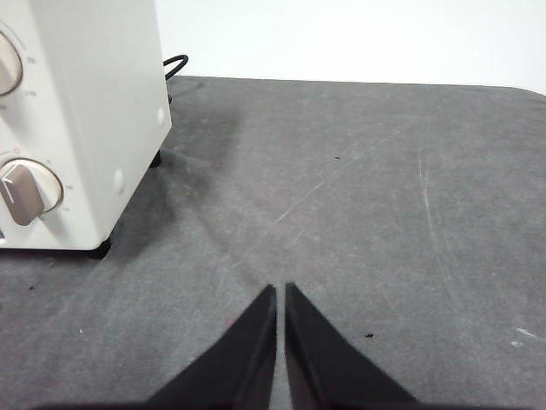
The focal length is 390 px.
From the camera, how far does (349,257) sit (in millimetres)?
306

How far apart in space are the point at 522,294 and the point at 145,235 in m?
0.287

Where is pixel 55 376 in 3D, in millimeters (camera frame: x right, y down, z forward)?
(-120, 95, 220)

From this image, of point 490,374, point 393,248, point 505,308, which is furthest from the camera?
point 393,248

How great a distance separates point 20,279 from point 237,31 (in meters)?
0.496

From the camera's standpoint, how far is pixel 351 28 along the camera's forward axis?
0.616m

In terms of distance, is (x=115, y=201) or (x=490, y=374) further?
(x=115, y=201)

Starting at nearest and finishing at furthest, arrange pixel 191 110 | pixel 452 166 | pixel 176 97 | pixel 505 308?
pixel 505 308 < pixel 452 166 < pixel 191 110 < pixel 176 97

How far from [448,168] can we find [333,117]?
0.576 ft

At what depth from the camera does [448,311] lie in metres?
0.263

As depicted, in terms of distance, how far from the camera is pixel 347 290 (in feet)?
0.908

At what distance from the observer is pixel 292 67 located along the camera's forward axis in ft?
2.154

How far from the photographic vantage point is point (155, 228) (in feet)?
1.084

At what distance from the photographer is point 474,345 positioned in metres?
0.241

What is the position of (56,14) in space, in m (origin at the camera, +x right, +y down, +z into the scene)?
(-0.110, -0.097, 0.201)

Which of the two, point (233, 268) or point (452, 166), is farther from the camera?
point (452, 166)

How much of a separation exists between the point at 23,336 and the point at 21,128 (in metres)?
0.125

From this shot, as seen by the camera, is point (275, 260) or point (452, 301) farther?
point (275, 260)

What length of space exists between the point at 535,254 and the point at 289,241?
196mm

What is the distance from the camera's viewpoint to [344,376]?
73 mm

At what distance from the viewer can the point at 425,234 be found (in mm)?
331

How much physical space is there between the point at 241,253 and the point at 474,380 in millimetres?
174

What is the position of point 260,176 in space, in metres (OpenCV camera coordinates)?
(-0.013, -0.029, 0.403)
